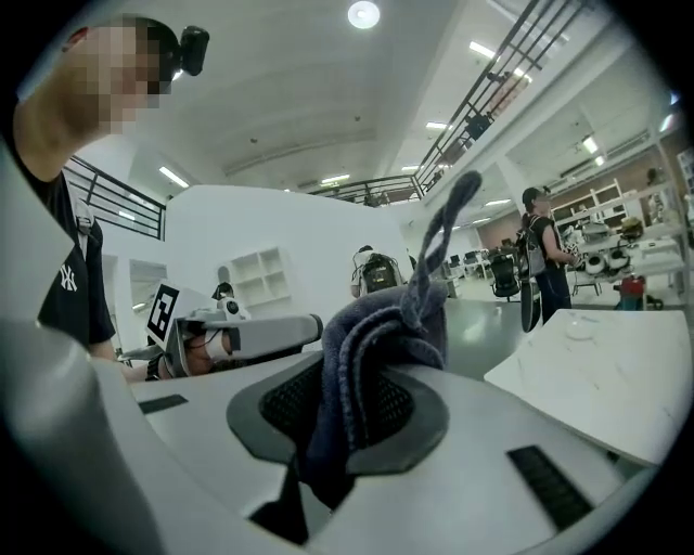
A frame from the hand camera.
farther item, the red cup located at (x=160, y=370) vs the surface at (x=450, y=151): Can't see any red cup
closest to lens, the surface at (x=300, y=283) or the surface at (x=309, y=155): The surface at (x=300, y=283)
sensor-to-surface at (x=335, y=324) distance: 0.10 meters
